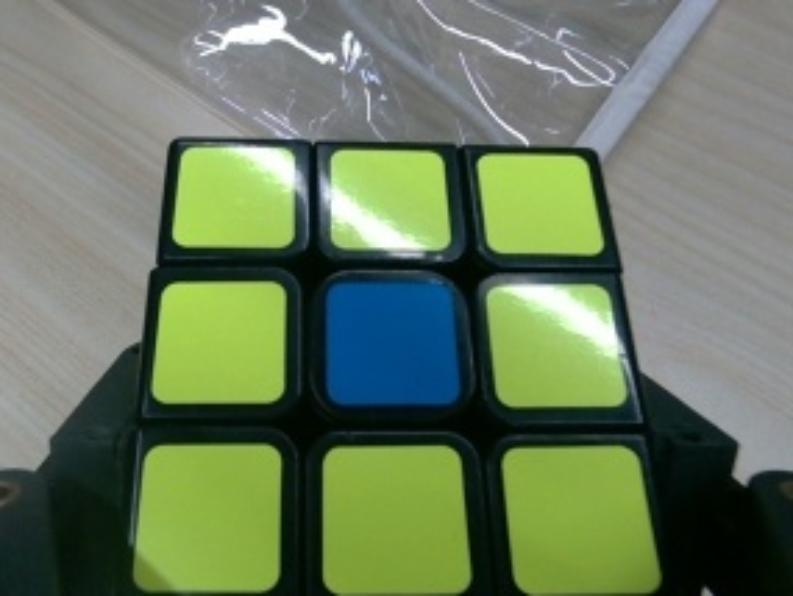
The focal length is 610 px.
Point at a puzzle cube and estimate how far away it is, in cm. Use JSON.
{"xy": [393, 374], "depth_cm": 6.4}
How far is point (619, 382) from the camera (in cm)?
6.6
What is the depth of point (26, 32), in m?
0.224
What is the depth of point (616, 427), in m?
0.065
